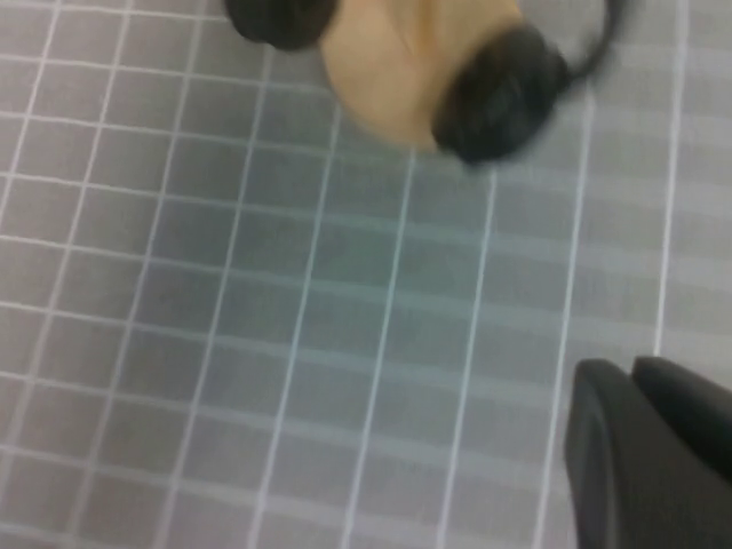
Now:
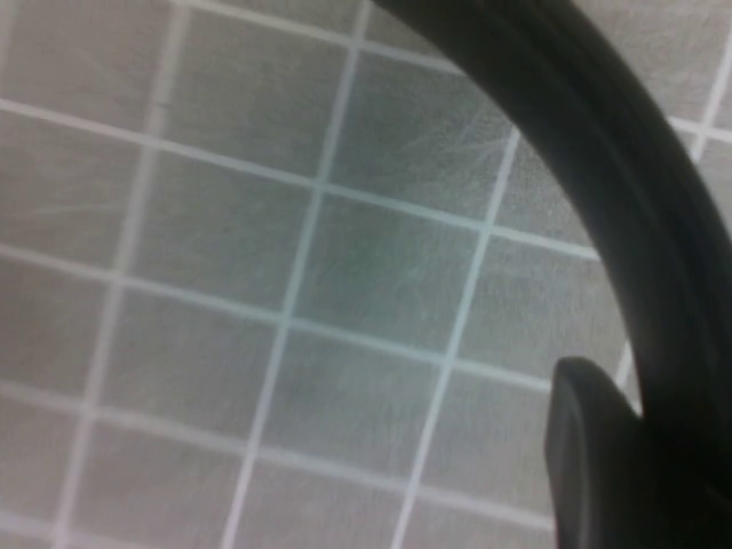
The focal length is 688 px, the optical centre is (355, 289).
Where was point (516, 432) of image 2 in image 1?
[331, 385]
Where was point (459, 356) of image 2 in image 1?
[300, 348]
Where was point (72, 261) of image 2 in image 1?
[114, 318]
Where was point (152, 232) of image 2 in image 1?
[152, 301]
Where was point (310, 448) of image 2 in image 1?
[227, 402]
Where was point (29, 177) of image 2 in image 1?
[98, 282]
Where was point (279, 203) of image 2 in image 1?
[212, 282]
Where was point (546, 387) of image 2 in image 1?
[344, 359]
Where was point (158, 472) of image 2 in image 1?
[149, 422]
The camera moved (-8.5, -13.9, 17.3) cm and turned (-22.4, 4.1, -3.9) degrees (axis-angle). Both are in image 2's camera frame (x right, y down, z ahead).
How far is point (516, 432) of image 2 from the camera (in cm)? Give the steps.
In image 1: (331, 385)
Lens distortion: small
With the camera's turn undone = (331, 385) rotated by (22.4, -4.1, 3.9) degrees = (283, 108)
Parallax in y = 108 - 432 = -324 px
Pixels from centre = 108 - 289 = -181 px
Depth = (focal length × move down - pixels from centre × move ahead) / parallax = (688 × (-13.9) - (-181) × 17.3) / (-324) = (-9563.2 - (-3131.3)) / (-324) = -6431.9 / (-324) = 19.9 cm
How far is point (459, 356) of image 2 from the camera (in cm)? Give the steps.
In image 1: (300, 348)
Lens distortion: small
With the camera's turn undone = (300, 348) rotated by (22.4, -4.1, 3.9) degrees = (251, 65)
Parallax in y = 65 - 356 = -291 px
Pixels from centre = 65 - 289 = -224 px
Depth = (focal length × move down - pixels from centre × move ahead) / parallax = (688 × (-13.9) - (-224) × 17.3) / (-291) = (-9563.2 - (-3875.2)) / (-291) = -5688 / (-291) = 19.5 cm
